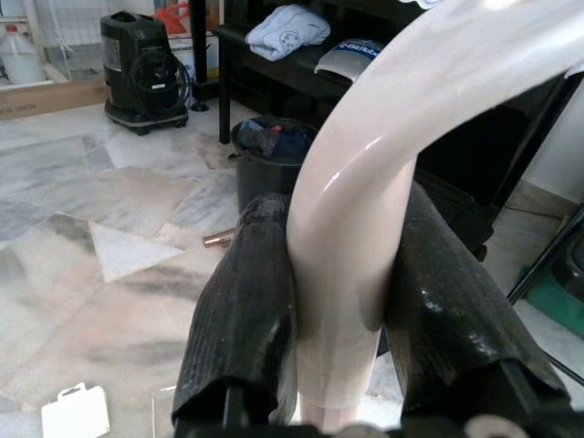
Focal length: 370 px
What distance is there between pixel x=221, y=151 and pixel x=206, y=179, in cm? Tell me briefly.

Roughly 20.3 centimeters.

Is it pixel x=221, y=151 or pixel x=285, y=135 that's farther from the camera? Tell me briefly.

Pixel x=221, y=151 is the farther one.

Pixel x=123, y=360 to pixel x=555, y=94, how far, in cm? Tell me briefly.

It's about 109.8 centimeters.

